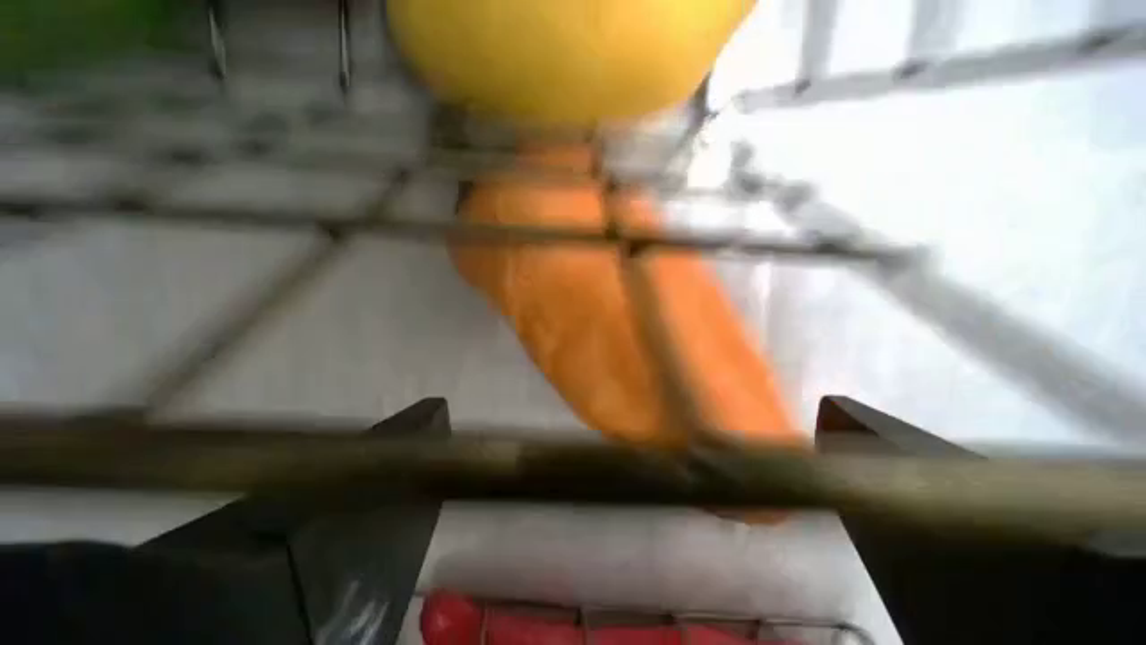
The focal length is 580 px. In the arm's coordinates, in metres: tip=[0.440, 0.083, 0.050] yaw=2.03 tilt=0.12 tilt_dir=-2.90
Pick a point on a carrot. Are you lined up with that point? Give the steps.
Carrot: at (616, 323)
Going straight down, the gripper lands at: (624, 387)
Offset right in the picture ≈ -0.002 m
Offset up in the picture ≈ 0.013 m
Picture right, in the arm's axes = (cos(yaw), sin(yaw)) = (cos(2.03), sin(2.03)) = (-0.443, 0.896)
Picture up, in the arm's axes = (-sin(yaw), cos(yaw)) = (-0.896, -0.443)
Move = offset right × picture right + offset up × picture up = -0.002 × (-0.443, 0.896) + 0.013 × (-0.896, -0.443) = (-0.011, -0.008) m
New position = tip + move = (0.440, 0.083) + (-0.011, -0.008) = (0.429, 0.075) m
Length of the move = √((-0.011)² + (-0.008)²) = 0.014 m
Lined up (within 0.02 m)? 0.014 < 0.02, so yes
